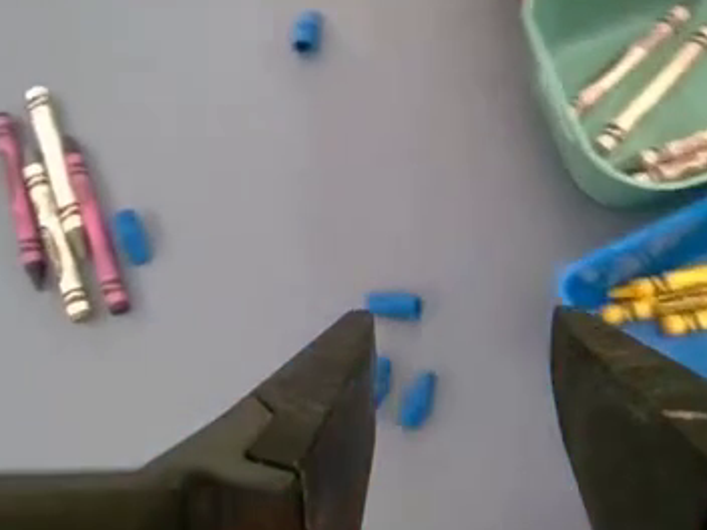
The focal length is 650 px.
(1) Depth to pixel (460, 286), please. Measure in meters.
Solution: It's roughly 0.280 meters from the lens.
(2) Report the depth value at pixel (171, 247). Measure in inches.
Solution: Its depth is about 11.9 inches.
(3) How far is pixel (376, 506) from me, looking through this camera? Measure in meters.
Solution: Estimated at 0.266 meters.
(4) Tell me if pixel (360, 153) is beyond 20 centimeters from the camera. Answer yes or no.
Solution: Yes.
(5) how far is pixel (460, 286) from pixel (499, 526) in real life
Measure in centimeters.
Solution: About 9.8 centimeters apart.
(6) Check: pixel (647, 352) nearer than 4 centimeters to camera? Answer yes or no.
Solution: No.
